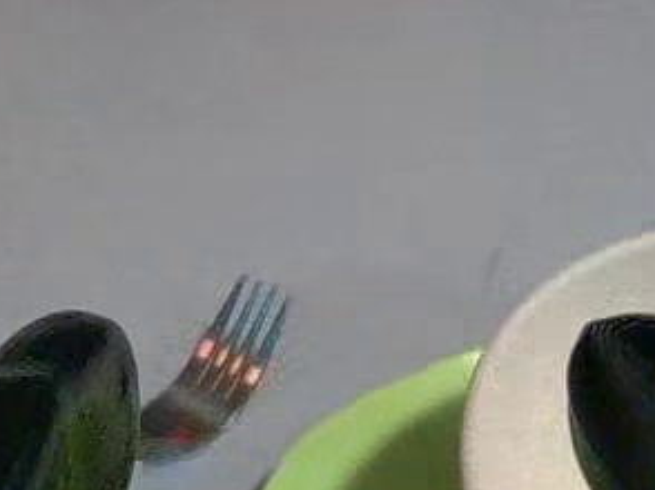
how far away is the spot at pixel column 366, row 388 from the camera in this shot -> about 10.3 in
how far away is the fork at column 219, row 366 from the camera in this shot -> about 10.5 in
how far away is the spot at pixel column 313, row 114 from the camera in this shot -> about 15.7 in
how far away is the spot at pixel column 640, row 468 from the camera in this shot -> about 3.5 in
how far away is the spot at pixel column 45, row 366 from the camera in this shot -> about 3.3 in
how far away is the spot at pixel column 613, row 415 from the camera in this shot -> about 3.7 in
